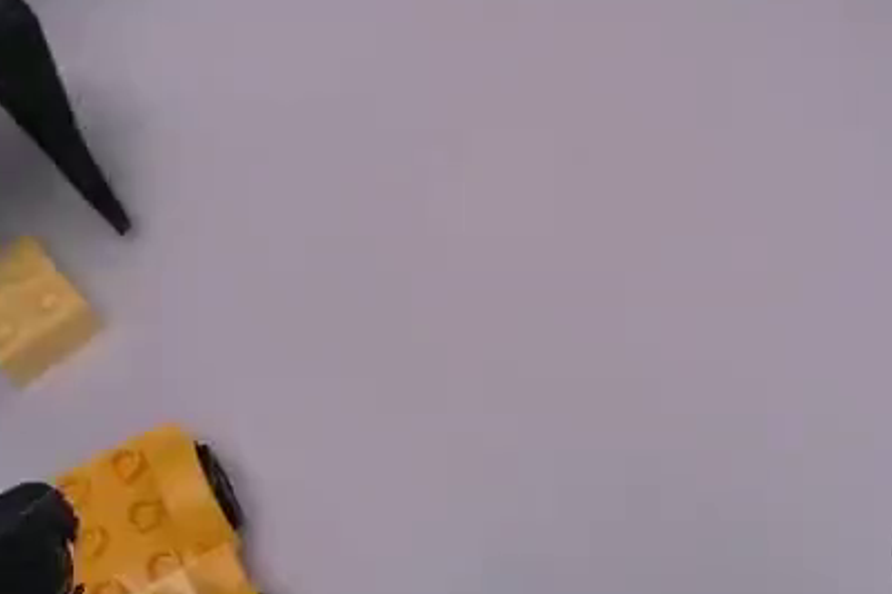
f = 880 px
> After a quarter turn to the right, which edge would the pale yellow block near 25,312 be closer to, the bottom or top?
Top.
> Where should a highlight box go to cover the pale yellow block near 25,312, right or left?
Left.
